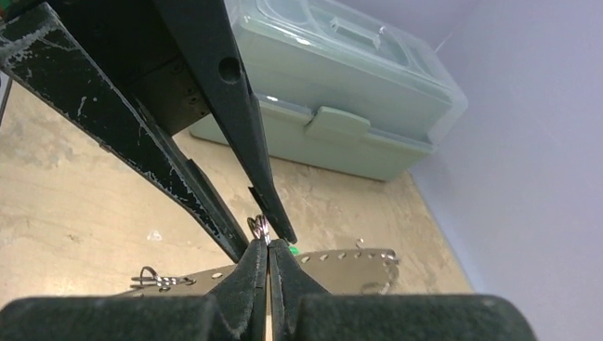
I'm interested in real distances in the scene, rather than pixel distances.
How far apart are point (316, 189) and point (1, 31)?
0.580 m

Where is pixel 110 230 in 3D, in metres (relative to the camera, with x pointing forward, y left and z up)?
(0.446, 0.218, -0.069)

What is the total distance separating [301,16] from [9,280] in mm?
459

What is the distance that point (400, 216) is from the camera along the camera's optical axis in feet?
2.425

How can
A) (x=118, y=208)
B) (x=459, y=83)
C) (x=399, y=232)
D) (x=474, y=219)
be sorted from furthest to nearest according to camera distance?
(x=459, y=83) → (x=474, y=219) → (x=399, y=232) → (x=118, y=208)

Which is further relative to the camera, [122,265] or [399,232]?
[399,232]

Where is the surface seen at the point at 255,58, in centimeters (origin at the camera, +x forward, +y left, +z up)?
(51.8, 6.0, 14.6)

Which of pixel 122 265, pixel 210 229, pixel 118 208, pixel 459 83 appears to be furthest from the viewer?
pixel 459 83

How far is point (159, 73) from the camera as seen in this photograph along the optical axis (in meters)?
0.142

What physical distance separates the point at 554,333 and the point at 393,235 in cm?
26.6

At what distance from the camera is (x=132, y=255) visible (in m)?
0.441

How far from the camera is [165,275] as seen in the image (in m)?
0.443

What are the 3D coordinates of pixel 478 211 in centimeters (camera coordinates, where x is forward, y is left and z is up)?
(75.0, -31.9, -7.3)

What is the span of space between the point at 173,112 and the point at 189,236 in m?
0.364

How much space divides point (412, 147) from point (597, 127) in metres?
0.260

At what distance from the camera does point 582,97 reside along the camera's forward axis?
25.01 inches

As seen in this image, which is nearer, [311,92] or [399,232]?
[311,92]

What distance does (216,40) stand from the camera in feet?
0.418

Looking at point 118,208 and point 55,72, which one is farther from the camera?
point 118,208

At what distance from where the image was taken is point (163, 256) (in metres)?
0.459

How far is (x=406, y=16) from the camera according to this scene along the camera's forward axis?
2.554 ft

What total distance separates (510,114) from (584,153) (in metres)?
0.136

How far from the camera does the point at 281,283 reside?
9.3 centimetres
